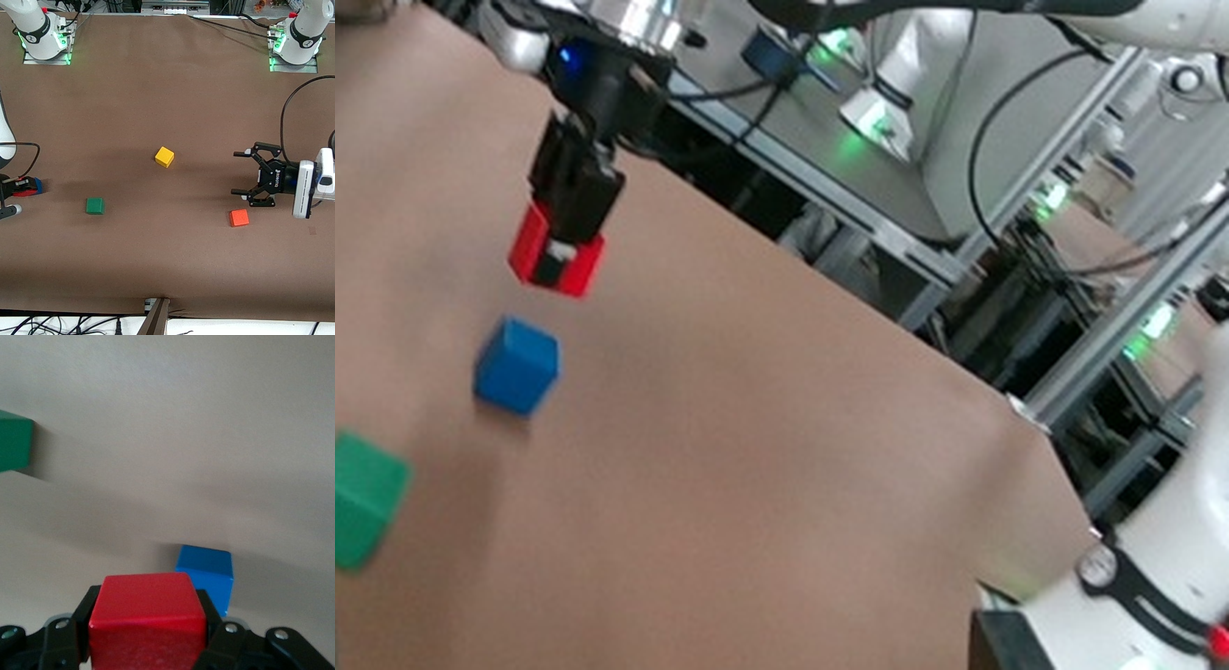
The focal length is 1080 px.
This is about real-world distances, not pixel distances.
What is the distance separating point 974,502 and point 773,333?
31.2 centimetres

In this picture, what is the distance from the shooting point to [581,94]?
2.269ft

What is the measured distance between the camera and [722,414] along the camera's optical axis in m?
1.076

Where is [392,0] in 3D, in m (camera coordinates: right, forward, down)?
(-0.528, 1.390, -0.451)

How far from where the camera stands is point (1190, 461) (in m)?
1.048

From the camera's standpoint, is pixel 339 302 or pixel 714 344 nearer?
pixel 339 302

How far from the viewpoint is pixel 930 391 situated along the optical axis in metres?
1.533

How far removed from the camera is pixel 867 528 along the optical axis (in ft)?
3.568

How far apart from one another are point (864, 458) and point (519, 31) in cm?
64.8

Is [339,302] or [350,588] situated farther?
[339,302]

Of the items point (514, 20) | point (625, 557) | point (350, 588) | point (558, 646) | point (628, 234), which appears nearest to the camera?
point (350, 588)

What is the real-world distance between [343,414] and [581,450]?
0.671 feet

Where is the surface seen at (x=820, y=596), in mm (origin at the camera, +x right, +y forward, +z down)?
(30, 929, 217)

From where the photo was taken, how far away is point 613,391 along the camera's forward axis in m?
0.972

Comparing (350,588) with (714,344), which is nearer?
(350,588)

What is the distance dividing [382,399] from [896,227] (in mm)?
1696

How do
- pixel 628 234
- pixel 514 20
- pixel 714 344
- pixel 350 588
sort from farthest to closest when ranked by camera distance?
pixel 628 234 → pixel 714 344 → pixel 514 20 → pixel 350 588

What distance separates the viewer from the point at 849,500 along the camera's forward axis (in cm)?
110.4

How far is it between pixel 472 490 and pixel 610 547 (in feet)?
0.372

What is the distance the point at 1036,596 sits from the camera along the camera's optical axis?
121.1 centimetres

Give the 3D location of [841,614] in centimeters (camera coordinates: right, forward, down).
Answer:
(4.8, 93.2, 23.2)

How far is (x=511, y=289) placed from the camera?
1.001 meters

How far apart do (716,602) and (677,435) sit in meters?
0.195
